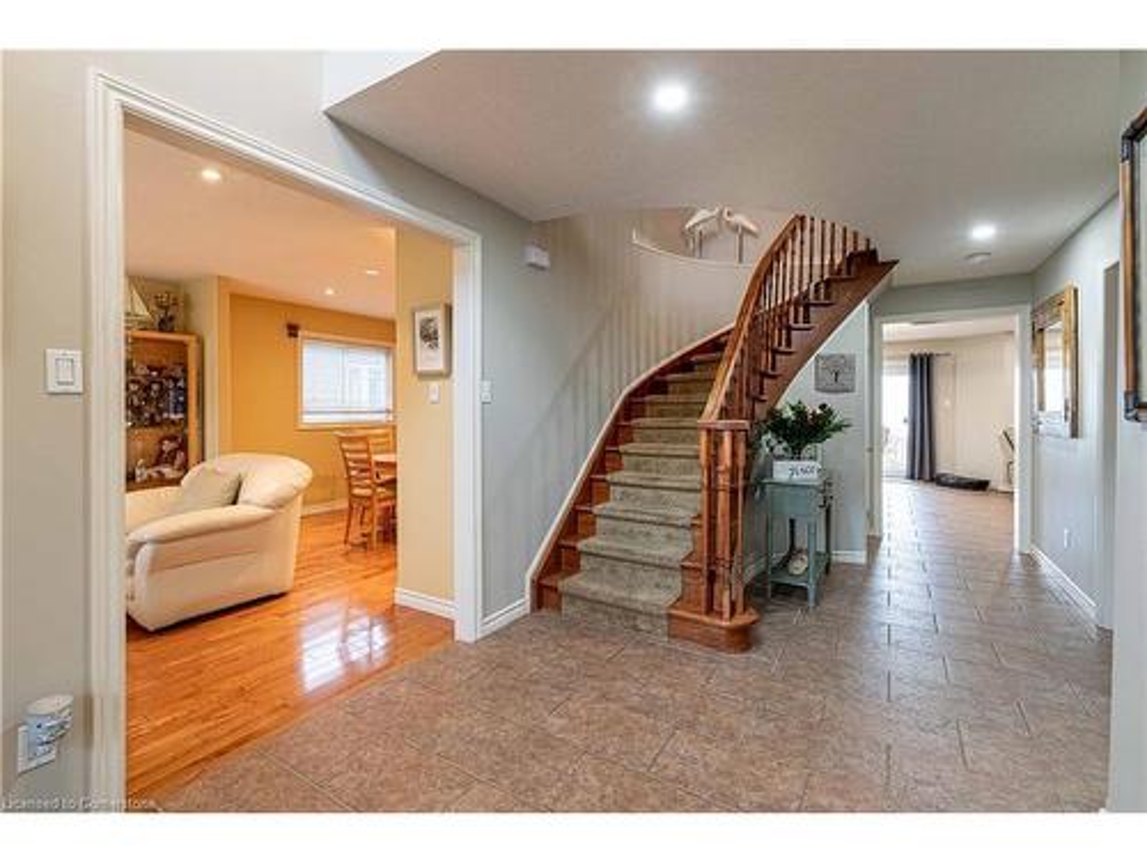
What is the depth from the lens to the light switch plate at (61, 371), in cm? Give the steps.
Edges: (64, 348), (64, 394)
Physical span parallel to the image plane: about 11.7 cm
Apparent span = 394 - 348 = 46 px
Focal length: about 540 px
Depth = focal length * physical span / apparent span = 540 * 11.7 / 46 = 137.3 cm
